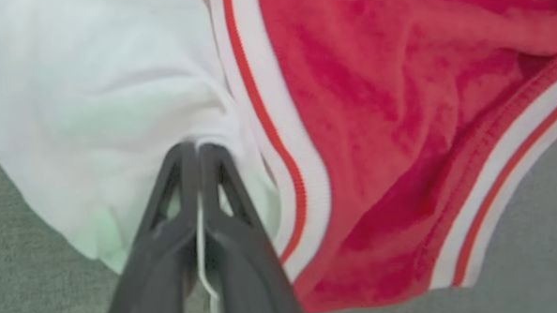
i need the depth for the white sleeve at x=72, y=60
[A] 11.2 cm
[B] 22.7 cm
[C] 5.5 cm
A
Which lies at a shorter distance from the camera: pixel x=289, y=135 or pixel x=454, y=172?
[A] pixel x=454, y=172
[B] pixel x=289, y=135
B
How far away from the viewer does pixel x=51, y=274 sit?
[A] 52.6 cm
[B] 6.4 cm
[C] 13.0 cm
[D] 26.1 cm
C
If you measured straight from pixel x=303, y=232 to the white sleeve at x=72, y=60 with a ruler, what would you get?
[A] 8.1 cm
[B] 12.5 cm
A
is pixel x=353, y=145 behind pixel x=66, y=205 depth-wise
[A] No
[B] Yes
B
